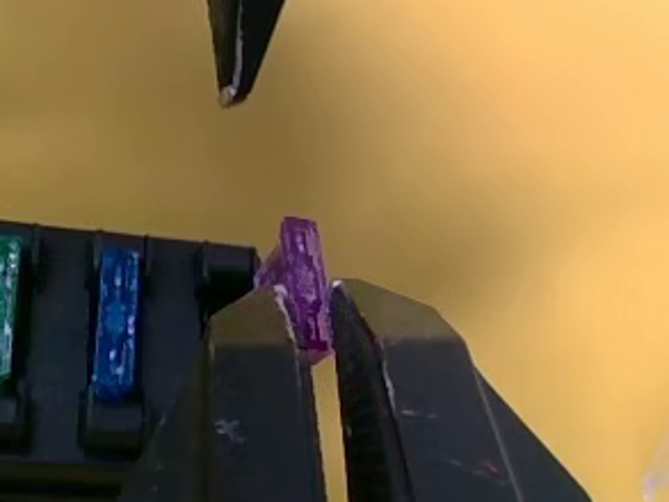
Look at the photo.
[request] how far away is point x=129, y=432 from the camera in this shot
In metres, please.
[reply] Roughly 0.11 m.
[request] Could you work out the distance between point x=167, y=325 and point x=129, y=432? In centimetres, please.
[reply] About 2 cm, straight-line.
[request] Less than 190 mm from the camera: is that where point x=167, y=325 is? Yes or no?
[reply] yes
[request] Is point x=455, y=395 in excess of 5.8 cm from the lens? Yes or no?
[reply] yes
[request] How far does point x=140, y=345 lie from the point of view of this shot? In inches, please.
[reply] 4 in.
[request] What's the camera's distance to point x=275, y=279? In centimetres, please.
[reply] It's 11 cm away.
